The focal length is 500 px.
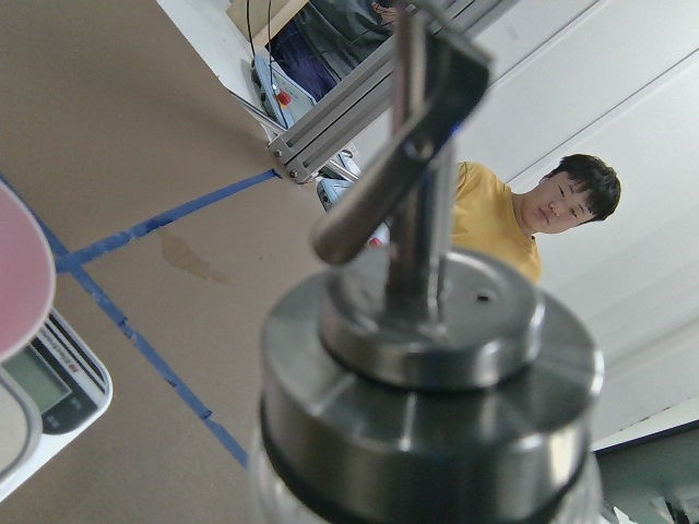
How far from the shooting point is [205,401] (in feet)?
1.088

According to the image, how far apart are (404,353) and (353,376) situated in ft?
0.049

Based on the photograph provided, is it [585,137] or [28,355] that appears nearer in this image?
[28,355]

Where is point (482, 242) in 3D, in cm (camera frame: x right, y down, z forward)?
(39.9, -5.3, 153.6)

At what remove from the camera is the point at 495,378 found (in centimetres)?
11.2

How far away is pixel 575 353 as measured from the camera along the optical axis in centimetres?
12.1

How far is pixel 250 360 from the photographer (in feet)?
1.281

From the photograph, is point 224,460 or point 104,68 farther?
point 104,68

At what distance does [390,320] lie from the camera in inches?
4.63

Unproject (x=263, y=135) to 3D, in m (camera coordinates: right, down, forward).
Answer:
(-0.115, -0.164, 0.665)

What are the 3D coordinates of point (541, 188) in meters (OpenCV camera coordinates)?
(0.563, -0.214, 1.495)

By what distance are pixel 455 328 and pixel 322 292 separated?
3.6 centimetres

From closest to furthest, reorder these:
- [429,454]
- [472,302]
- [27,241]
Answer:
[429,454], [472,302], [27,241]

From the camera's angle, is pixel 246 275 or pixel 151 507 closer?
pixel 151 507

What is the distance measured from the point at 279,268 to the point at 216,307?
11.8 centimetres

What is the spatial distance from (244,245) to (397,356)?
38.8 centimetres

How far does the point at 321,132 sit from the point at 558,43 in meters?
2.047

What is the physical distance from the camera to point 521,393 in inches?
4.40

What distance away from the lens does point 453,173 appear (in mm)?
116

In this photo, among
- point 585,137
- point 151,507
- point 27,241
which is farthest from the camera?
point 585,137

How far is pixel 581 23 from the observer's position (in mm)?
2196

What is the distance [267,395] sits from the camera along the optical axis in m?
0.124

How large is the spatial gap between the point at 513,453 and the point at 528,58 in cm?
251.2
